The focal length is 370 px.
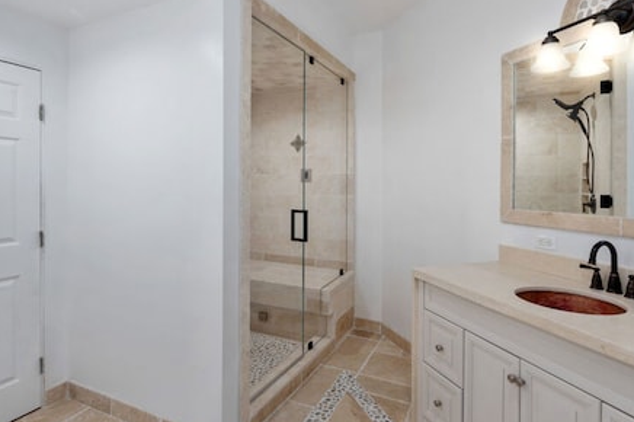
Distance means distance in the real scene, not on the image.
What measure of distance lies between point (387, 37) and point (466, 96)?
117cm

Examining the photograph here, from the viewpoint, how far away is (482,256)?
248 centimetres

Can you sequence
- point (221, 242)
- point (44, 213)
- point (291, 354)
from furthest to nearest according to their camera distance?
1. point (291, 354)
2. point (44, 213)
3. point (221, 242)

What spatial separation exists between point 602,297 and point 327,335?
2.05 metres

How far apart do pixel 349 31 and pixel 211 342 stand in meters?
2.87

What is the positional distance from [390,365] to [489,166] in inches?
65.3

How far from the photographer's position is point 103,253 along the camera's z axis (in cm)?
223

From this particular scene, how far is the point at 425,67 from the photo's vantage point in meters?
2.89

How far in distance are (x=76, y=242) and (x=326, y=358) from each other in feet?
6.68

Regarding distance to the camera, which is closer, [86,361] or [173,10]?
[173,10]

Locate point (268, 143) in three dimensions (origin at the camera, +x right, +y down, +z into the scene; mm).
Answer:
(-402, -553, 2937)

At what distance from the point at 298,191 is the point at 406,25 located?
5.46 ft

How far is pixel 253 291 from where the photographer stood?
8.25ft

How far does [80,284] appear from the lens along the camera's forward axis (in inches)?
92.2

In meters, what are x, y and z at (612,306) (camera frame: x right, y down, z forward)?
(1.21, 0.38, 1.62)

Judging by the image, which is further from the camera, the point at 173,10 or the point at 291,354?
the point at 291,354

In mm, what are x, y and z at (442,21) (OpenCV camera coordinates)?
(923, -1415, 2712)

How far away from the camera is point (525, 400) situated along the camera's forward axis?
1.49m

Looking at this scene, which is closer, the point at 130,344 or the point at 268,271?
the point at 130,344

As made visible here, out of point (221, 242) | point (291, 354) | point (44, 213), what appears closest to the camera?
point (221, 242)

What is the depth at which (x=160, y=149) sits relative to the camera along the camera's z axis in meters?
1.99

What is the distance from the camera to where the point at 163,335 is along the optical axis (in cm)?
206

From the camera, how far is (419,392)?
82.4 inches
